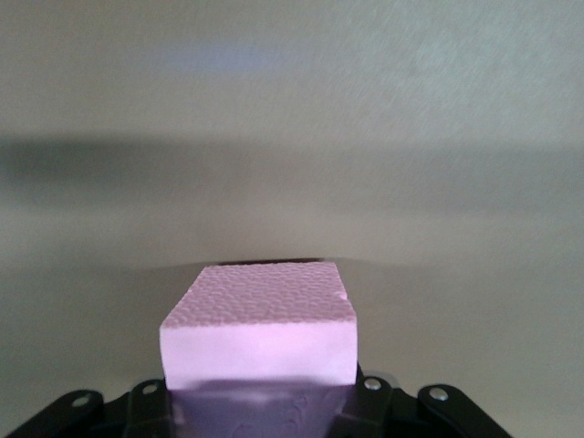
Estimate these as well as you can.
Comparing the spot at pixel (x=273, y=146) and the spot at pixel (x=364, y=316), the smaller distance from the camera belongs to the spot at pixel (x=273, y=146).
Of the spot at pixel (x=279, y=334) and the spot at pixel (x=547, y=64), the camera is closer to the spot at pixel (x=279, y=334).
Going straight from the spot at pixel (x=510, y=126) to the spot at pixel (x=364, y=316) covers 11.2 cm.
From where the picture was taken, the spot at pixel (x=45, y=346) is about 17.9 cm away.
